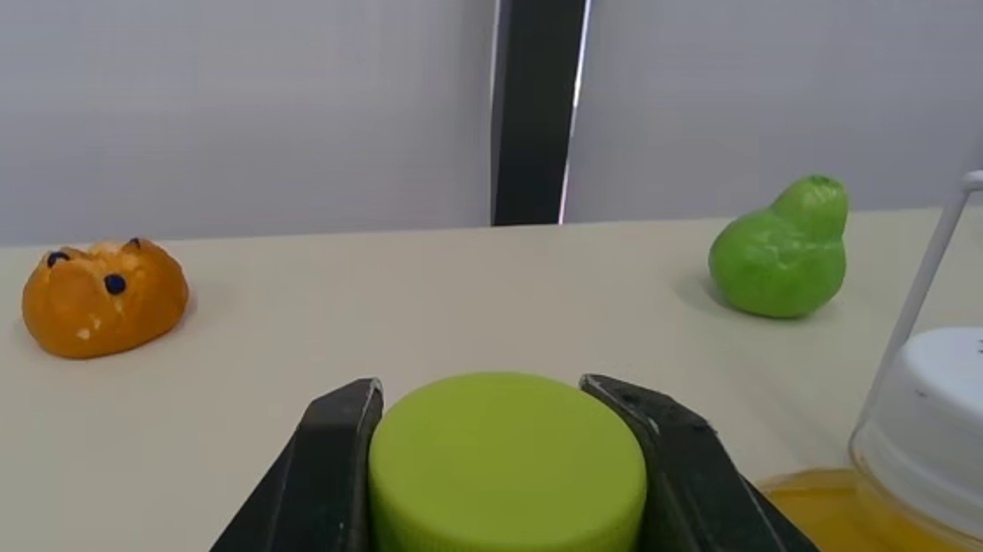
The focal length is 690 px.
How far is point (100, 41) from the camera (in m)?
0.56
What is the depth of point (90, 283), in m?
0.36
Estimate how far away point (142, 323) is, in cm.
37.1
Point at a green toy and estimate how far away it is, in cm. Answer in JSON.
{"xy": [778, 258], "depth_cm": 38.6}
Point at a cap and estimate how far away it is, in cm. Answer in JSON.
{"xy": [510, 482], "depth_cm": 7.2}
